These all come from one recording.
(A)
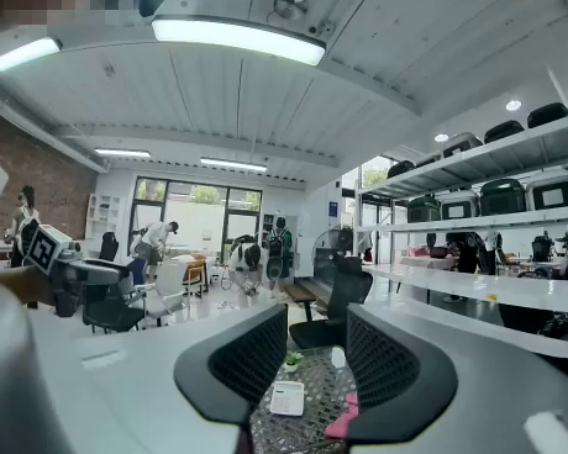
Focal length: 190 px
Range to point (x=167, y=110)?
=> Close to 2.18 m.
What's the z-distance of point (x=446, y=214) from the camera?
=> 1.07 m, roughly.
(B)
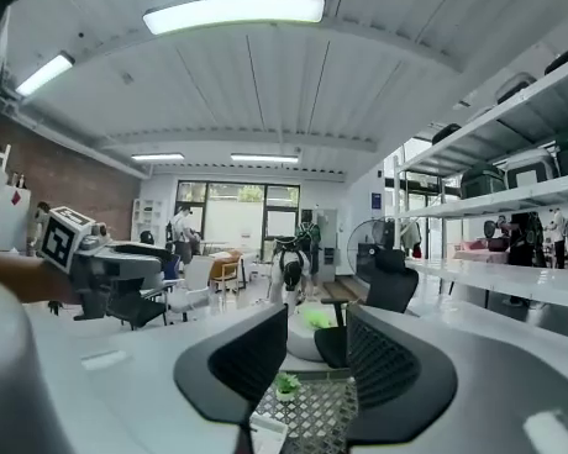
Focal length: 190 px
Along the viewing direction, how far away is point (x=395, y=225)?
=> Roughly 1.45 m from the viewpoint.
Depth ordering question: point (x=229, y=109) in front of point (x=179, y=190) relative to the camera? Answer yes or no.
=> Yes.
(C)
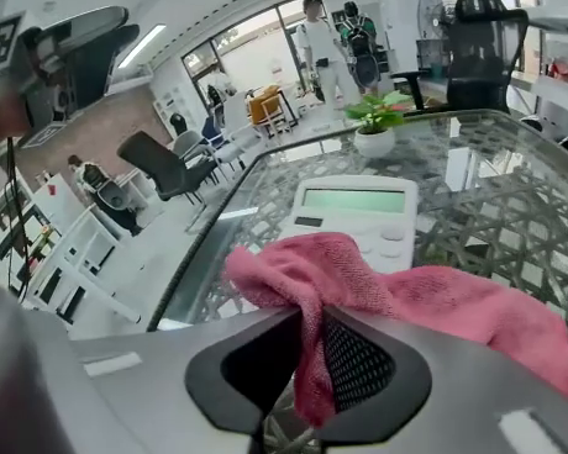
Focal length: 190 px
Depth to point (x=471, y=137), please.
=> 0.21 m from the camera.
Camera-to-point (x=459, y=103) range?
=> Point (x=459, y=103) sits about 0.60 m away.
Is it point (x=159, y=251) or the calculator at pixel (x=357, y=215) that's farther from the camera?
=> Point (x=159, y=251) lies farther out.
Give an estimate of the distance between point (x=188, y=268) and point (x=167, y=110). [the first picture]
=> Just about 2.38 m.
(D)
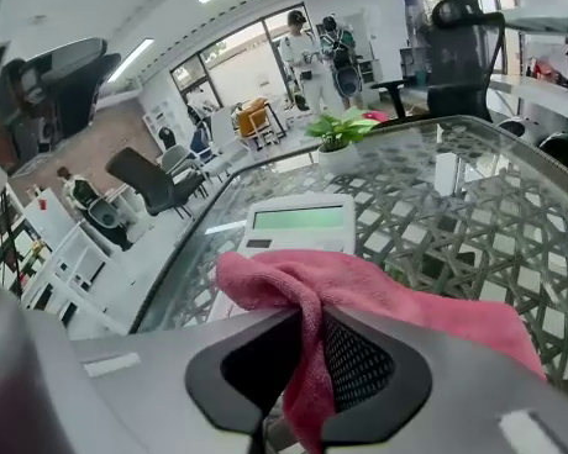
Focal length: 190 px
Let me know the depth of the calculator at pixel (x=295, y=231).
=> Roughly 0.17 m from the viewpoint.
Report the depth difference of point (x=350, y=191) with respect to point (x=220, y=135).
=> My estimate is -1.53 m.
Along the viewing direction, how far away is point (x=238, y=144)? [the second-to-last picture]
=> It's about 1.70 m away.
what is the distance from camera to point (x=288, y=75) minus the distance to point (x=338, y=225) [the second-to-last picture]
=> 3.21 m farther.
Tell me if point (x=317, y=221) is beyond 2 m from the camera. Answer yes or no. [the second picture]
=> Yes.
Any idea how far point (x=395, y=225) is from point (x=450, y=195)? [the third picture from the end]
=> The distance is about 5.78 m.
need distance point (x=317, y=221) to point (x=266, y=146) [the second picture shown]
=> Around 2.07 m, point to point.
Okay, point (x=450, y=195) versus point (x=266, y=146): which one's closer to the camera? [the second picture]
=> Going with point (x=266, y=146).
